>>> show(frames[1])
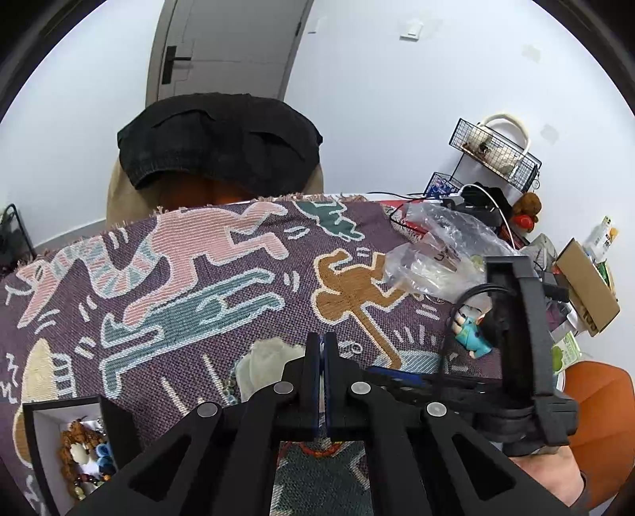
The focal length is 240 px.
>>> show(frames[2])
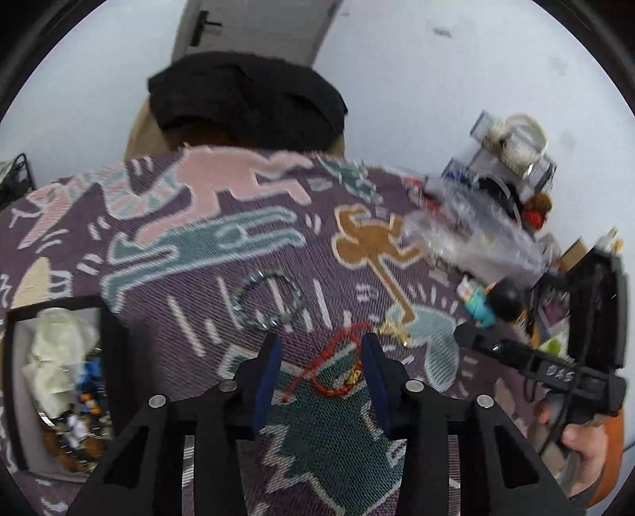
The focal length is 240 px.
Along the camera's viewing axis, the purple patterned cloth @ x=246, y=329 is 0.19 meters out.
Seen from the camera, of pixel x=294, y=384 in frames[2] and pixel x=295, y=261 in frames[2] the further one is pixel x=295, y=261 in frames[2].
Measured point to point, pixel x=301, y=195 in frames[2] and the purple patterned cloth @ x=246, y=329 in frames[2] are 0.21 meters apart.
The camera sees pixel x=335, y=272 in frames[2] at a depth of 0.26 meters.
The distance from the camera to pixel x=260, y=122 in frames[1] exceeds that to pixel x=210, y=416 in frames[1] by 0.39 meters.
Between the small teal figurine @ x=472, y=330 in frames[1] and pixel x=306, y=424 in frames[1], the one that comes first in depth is pixel x=306, y=424 in frames[1].
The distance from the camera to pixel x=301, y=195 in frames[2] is 0.33 meters.
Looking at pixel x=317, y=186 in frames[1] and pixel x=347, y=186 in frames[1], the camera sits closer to pixel x=317, y=186 in frames[1].
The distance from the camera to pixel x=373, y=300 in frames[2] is 0.26 meters.
